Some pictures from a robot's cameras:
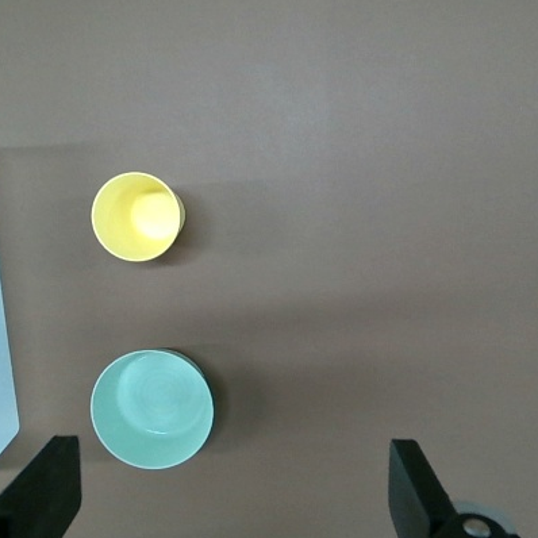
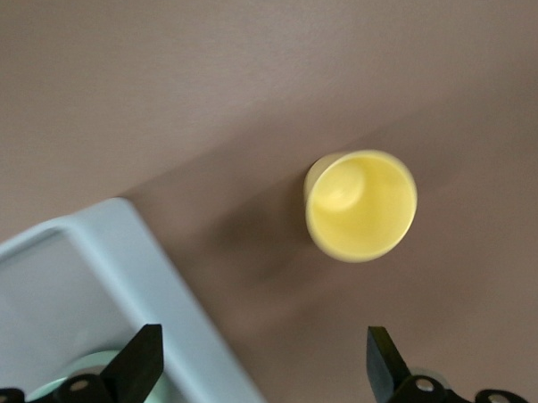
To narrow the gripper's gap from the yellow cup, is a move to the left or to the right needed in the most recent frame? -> right
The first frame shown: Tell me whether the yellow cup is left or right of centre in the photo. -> left
